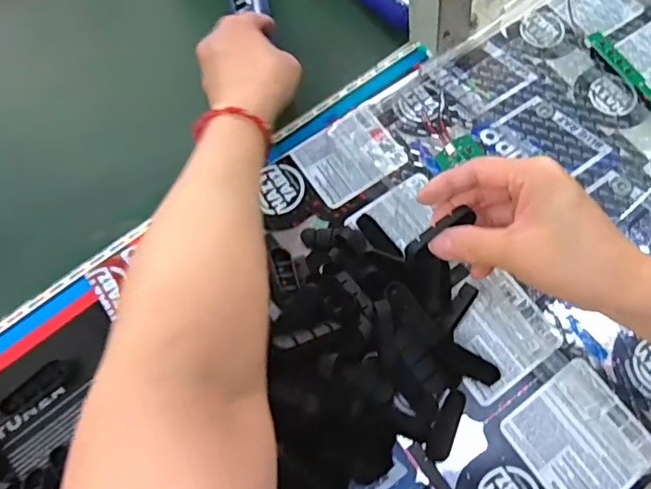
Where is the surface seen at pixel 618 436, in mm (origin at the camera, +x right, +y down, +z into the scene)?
(199, 131, 337)

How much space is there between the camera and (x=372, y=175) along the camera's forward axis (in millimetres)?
448

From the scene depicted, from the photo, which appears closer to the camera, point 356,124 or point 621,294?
point 621,294

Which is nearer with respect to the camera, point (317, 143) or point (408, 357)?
point (408, 357)

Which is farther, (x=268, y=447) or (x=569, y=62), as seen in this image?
(x=569, y=62)

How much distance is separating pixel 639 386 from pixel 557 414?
62 millimetres

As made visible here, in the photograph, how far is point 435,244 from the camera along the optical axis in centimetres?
31.5

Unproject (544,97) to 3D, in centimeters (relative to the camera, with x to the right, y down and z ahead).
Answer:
(19.8, -13.3, 45.1)

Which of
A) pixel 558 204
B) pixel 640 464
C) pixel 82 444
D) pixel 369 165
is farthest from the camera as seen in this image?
pixel 369 165

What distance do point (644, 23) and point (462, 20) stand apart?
18.7cm

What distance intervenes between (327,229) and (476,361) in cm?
15.2

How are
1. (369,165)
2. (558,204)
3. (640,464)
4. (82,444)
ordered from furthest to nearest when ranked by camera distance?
1. (369,165)
2. (640,464)
3. (558,204)
4. (82,444)

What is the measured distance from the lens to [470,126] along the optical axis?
0.451 m

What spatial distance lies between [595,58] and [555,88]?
0.053 meters

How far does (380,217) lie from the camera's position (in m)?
0.431

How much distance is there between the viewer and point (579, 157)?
423 mm

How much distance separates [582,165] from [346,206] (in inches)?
7.96

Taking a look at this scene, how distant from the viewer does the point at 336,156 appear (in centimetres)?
45.7

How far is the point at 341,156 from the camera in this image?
0.457 meters

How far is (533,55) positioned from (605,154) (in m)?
0.120

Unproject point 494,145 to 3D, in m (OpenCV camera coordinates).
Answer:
(0.146, -0.085, 0.439)

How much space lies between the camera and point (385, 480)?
0.364 metres

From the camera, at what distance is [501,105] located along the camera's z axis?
1.485ft
